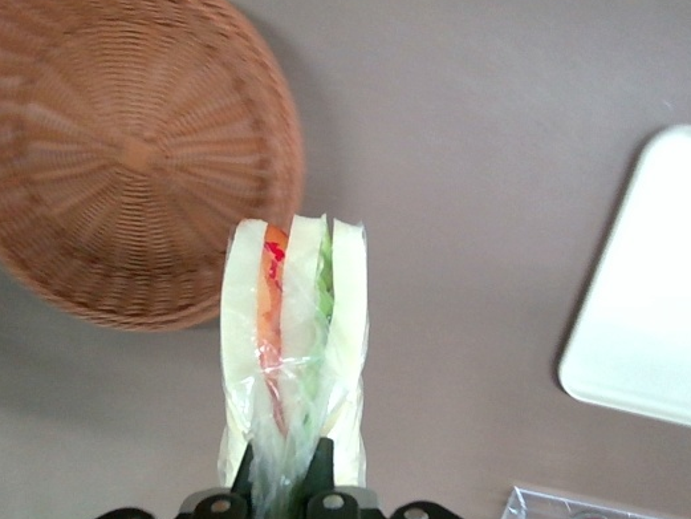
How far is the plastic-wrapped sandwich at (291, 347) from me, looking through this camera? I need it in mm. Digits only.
141
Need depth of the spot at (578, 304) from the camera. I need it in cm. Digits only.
48.0
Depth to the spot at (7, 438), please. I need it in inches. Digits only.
22.2
